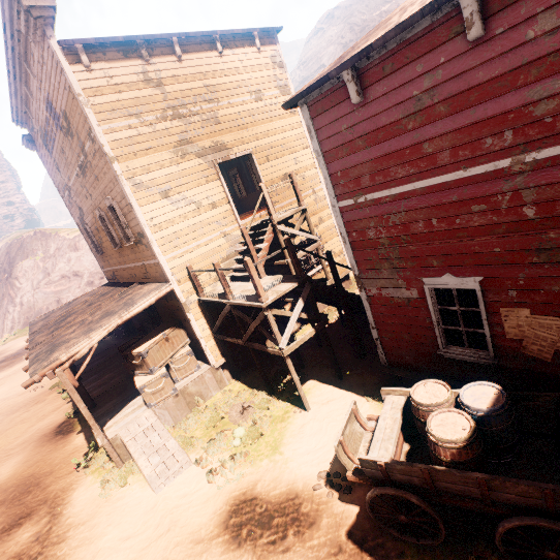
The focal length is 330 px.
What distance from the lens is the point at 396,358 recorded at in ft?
24.9

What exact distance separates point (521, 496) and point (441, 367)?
2888mm

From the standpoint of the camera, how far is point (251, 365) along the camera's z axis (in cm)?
1250

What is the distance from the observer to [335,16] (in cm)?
7752

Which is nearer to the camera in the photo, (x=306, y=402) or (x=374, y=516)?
(x=374, y=516)

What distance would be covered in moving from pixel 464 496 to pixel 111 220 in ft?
42.4

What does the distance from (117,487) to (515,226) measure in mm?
10848

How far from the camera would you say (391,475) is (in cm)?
495

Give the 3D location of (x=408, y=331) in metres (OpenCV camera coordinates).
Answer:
(2.69, 1.09, 6.97)

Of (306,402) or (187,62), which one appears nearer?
(306,402)

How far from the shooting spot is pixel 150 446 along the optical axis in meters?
9.11

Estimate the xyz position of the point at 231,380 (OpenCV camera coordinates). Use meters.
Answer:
(-1.75, 3.66, 11.81)

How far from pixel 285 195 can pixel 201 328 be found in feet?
20.4

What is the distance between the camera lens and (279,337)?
27.4 ft

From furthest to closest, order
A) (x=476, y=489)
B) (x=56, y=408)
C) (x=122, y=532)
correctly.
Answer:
(x=56, y=408) > (x=122, y=532) > (x=476, y=489)

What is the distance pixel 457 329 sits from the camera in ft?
20.3

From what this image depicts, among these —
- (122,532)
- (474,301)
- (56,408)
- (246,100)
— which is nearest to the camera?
(474,301)

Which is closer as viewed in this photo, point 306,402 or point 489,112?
point 489,112

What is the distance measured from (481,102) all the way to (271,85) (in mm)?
10498

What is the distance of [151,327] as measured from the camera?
15551mm

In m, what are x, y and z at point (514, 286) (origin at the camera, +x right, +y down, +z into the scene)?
(3.54, 0.11, 5.10)

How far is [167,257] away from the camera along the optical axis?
10.5m

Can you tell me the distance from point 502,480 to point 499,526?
777 millimetres
